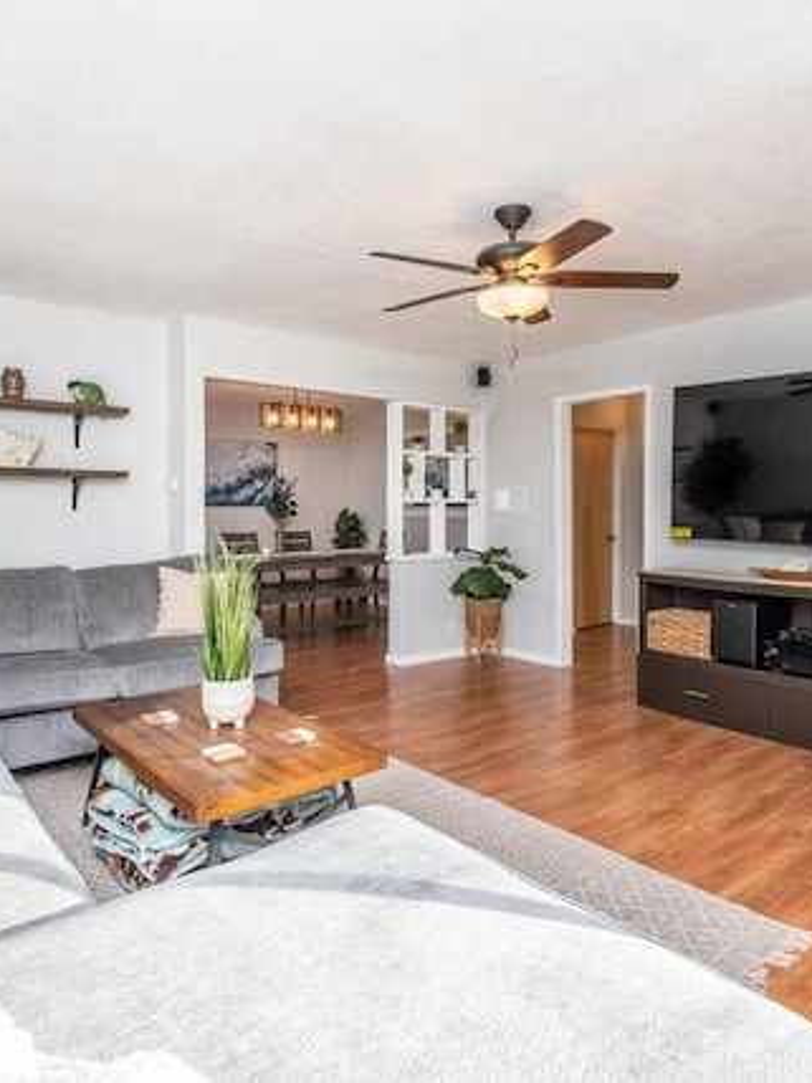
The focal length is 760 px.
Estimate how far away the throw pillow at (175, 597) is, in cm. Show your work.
Opposite edges: (176, 568), (176, 636)
True span ≈ 38.3 cm
Span in pixels = 636 − 568 = 68 px
Depth = focal length × true span / span in pixels = 760 × 38.3 / 68 = 428.1 cm
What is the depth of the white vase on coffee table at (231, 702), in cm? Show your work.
Opposite edges: (200, 700), (255, 700)
True span ≈ 19.1 cm
Span in pixels = 255 − 200 = 55 px
Depth = focal length × true span / span in pixels = 760 × 19.1 / 55 = 263.9 cm
